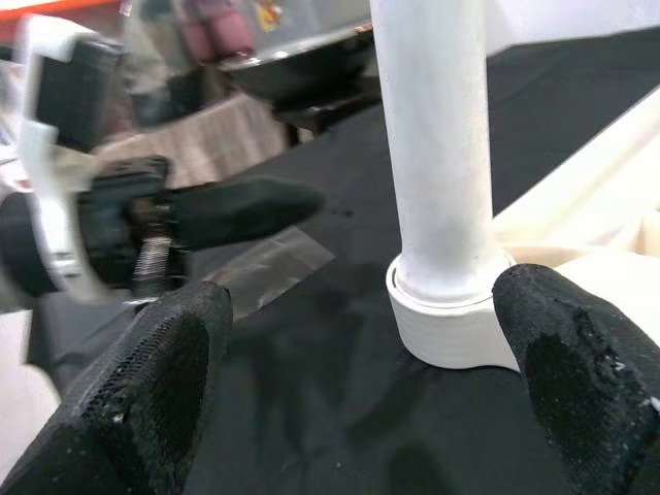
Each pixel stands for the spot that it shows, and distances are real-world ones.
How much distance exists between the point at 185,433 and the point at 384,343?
6.28 inches

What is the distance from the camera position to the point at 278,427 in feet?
0.632

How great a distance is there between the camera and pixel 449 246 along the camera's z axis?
0.164 meters

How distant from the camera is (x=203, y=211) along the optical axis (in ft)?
0.601

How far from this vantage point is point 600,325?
66 mm

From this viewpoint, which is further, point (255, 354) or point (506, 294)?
point (255, 354)

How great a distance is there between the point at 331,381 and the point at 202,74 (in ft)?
2.890

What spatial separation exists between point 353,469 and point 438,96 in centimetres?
14.5

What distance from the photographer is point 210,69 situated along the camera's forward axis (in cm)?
91.9

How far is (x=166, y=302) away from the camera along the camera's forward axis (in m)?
0.082

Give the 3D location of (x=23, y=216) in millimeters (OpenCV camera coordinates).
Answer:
(-125, -11, 170)

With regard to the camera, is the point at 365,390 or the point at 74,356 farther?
the point at 74,356

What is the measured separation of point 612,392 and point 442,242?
0.347 ft

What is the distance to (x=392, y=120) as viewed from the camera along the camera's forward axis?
0.150 m

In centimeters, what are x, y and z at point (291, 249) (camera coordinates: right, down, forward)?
(-3.1, 0.5, 32.9)

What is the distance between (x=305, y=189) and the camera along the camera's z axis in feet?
0.658

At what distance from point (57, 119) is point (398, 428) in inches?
7.13

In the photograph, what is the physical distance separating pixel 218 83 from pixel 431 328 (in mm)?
901

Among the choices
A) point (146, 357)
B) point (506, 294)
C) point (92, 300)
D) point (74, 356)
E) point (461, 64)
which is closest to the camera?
point (146, 357)

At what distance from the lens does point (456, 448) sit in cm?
16.5

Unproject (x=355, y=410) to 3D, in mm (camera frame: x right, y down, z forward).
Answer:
(11, 77, 191)

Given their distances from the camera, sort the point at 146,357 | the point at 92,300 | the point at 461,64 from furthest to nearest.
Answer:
1. the point at 92,300
2. the point at 461,64
3. the point at 146,357

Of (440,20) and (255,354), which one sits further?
(255,354)
